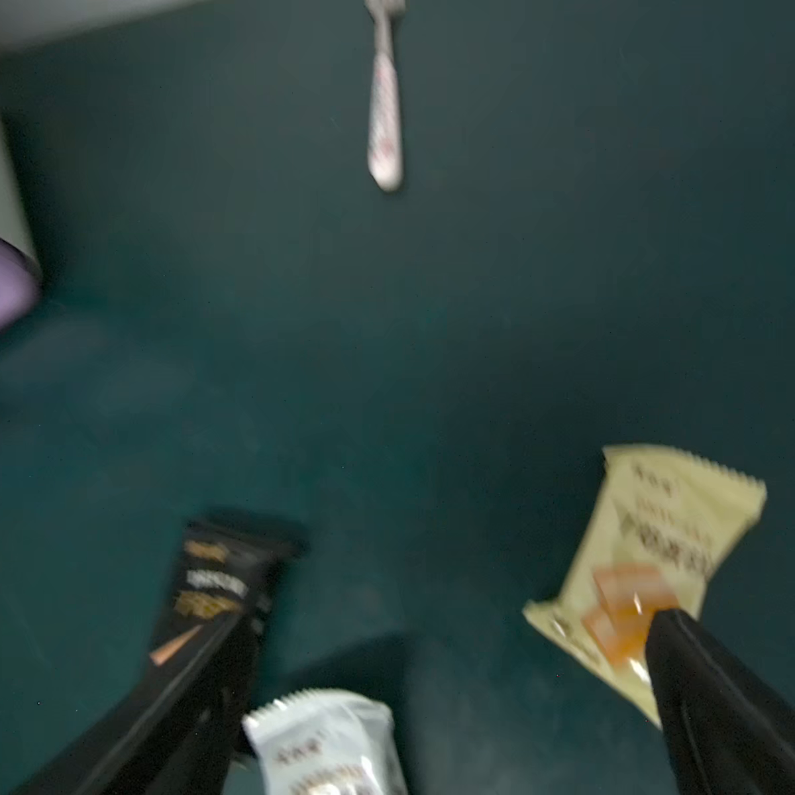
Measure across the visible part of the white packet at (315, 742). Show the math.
Actual size ≈ 5.4 cm
Edge pixels: (249, 742), (395, 742)
Size in the image = 395 − 249 = 146 px
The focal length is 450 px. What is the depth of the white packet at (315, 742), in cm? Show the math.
Depth = focal length × actual size / size in the image = 450 × 5.4 / 146 = 16.6 cm
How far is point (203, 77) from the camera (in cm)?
33.8
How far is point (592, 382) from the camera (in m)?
0.205
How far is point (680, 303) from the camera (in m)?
0.210
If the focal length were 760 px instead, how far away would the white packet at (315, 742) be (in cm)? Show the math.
Depth = focal length × actual size / size in the image = 760 × 5.4 / 146 = 28.1 cm
